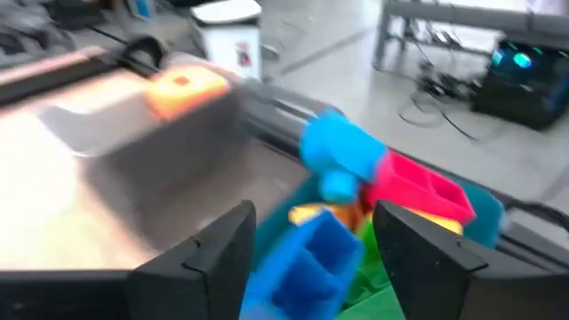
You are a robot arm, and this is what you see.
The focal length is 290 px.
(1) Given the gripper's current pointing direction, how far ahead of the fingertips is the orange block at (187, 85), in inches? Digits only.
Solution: 9.1
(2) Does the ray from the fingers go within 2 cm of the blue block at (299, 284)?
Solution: no
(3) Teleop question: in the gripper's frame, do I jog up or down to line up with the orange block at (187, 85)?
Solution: up
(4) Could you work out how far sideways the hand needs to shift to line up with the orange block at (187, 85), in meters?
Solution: 0.120 to the left
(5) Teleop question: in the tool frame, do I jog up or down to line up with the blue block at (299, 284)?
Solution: down
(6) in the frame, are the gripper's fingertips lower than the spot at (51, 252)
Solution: no
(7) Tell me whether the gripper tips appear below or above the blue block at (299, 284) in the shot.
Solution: above
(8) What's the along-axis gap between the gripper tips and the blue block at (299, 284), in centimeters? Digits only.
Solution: 0.7
